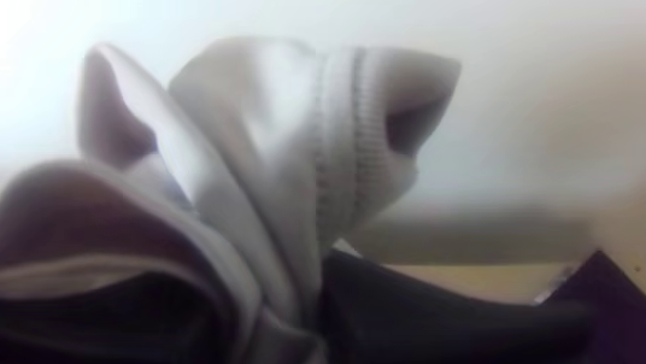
Prompt: Farther one, point (488,82) or point (602,187)?
A. point (602,187)
B. point (488,82)
Response: A

Prompt: Please verify whether the lens is less than 40 inches from point (382,15).
A. No
B. Yes
Response: B

Prompt: How far would I have to move to get from point (602,187) to point (583,287) in a straight line?
A. 8.7 inches
B. 14.5 inches
Response: B

Prompt: how far is point (488,82) from point (382,15) in real life
A. 6.6 inches
B. 3.2 inches
Response: A

Prompt: How far is point (583,287) from where the picture was taken?
A. 5.6 inches
B. 8.5 inches
C. 13.1 inches
Response: C

